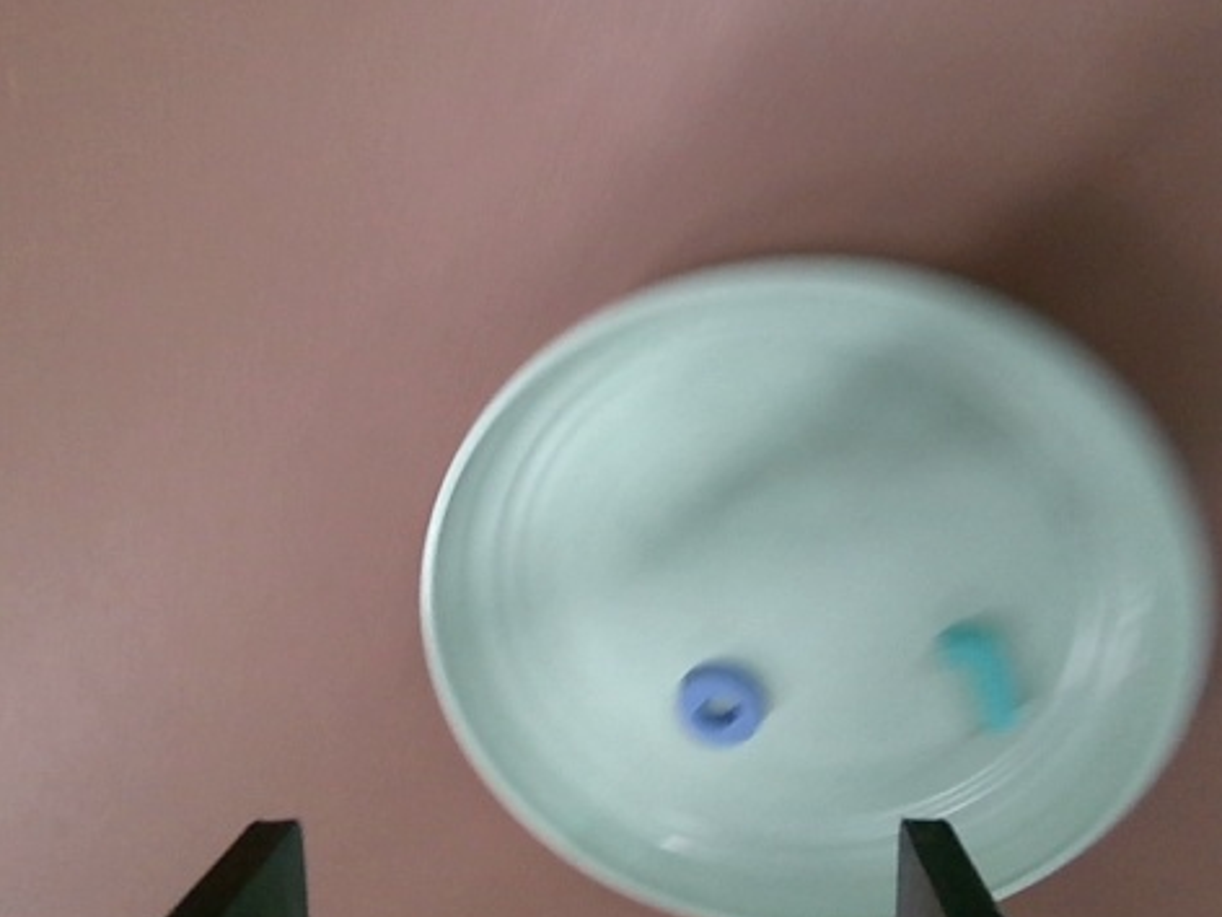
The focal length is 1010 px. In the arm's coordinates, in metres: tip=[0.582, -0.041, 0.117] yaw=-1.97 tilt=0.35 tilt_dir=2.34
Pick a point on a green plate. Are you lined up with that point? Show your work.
Green plate: pixel (609, 454)
Spot straight below the gripper: (688, 520)
Error right in the image ≈ -0.021 m
Error up in the image ≈ 0.019 m
Image right, in the arm's axes = (cos(yaw), sin(yaw)) = (cos(-1.97), sin(-1.97)) = (-0.389, -0.921)
Image up, in the arm's axes = (-sin(yaw), cos(yaw)) = (0.921, -0.389)
Move = error right × image right + error up × image up = -0.021 × (-0.389, -0.921) + 0.019 × (0.921, -0.389) = (0.026, 0.012) m
New position = tip + move = (0.582, -0.041) + (0.026, 0.012) = (0.608, -0.029) m
Distance to move = √(0.026² + 0.012²) = 0.029 m
Lined up (within 0.02 m)? 0.029 ≥ 0.02, so no
